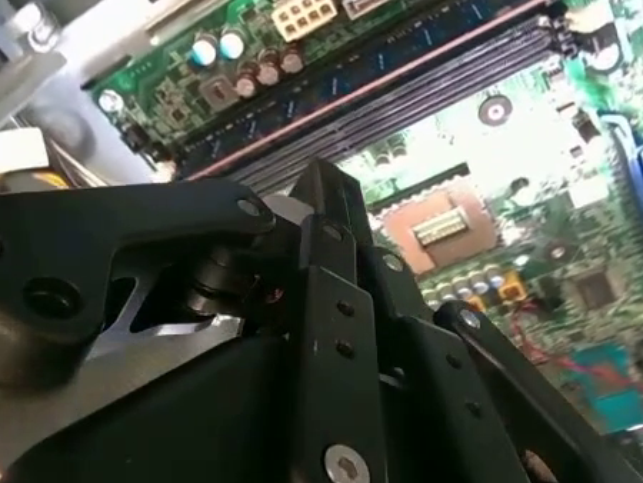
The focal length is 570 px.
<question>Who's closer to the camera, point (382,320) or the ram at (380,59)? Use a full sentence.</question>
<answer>Checking point (382,320) against the ram at (380,59), the one with less depth is point (382,320).</answer>
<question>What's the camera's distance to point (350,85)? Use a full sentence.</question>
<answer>Point (350,85) has a depth from the camera of 16.6 cm.</answer>
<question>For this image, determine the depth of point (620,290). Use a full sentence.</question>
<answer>In this image, the depth of point (620,290) is roughly 25.6 cm.</answer>
